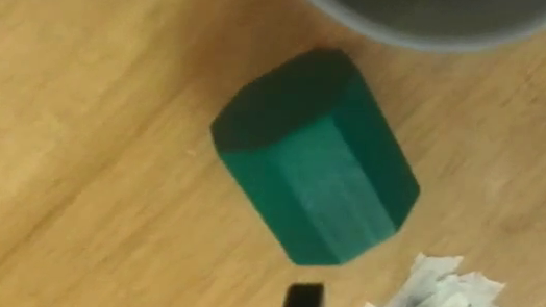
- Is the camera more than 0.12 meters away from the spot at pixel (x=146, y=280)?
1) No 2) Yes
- 2)
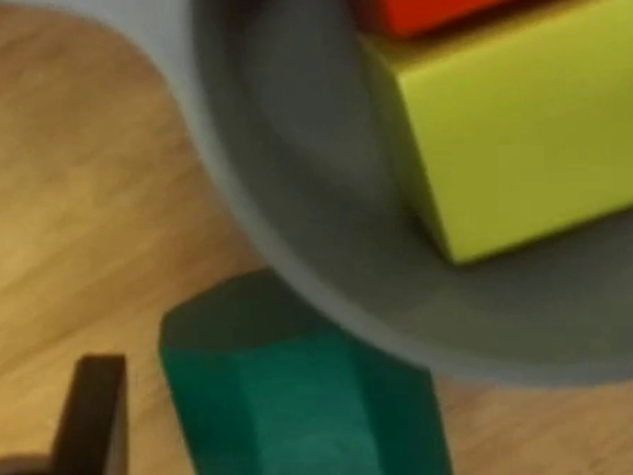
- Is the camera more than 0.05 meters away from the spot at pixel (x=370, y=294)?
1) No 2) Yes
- 2)
